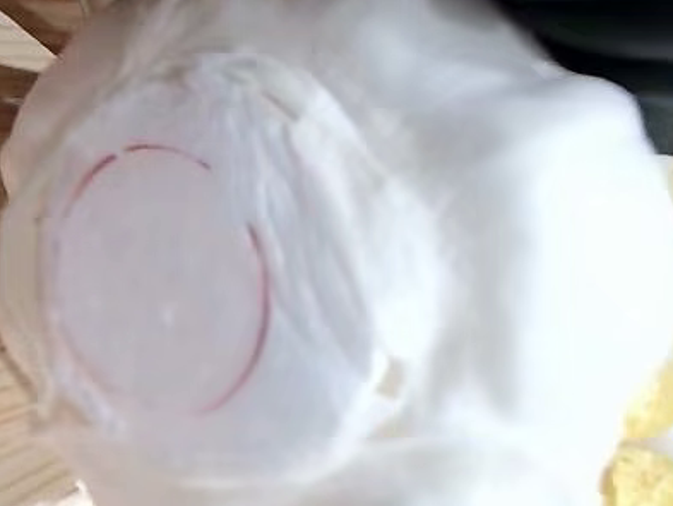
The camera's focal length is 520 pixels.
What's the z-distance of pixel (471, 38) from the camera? Approx. 0.063 meters
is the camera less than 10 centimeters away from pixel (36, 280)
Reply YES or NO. YES
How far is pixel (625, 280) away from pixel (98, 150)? Approx. 0.066 meters
